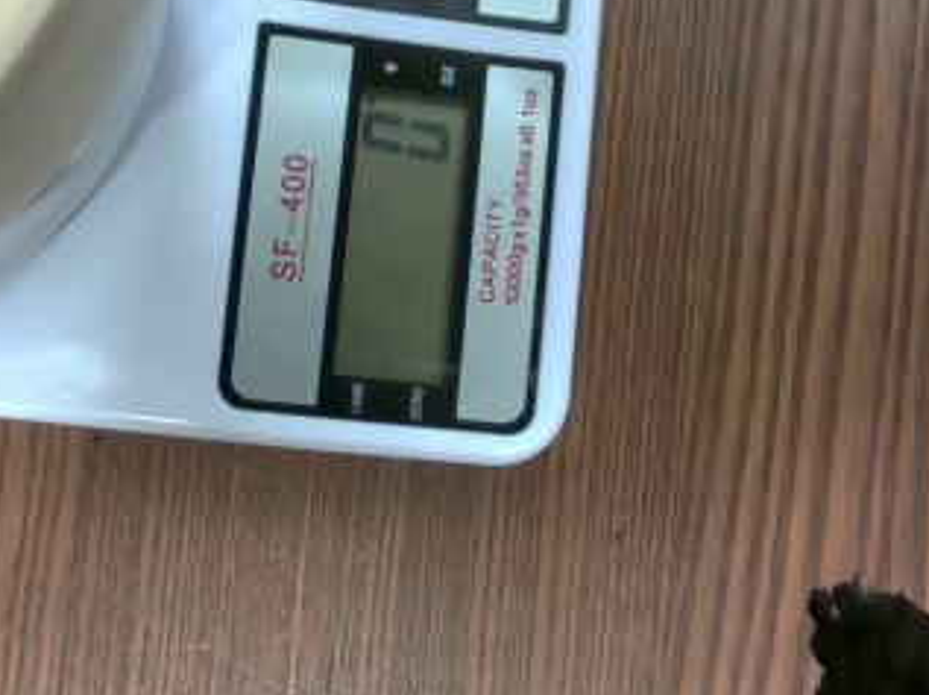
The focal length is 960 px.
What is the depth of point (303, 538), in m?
0.182
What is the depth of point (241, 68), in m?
0.165
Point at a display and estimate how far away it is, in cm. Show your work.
Position in the image: (408, 156)
Edges: (391, 379), (416, 95)
Span in pixels = √((416 − 391)² + (379 − 95)²) = 285 px
Actual span ≈ 5.0 cm
Depth = focal length × actual span ÷ span in pixels = 960 × 5.0 ÷ 285 = 16.8 cm
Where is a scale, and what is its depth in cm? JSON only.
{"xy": [303, 288], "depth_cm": 16.5}
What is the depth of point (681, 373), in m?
0.183
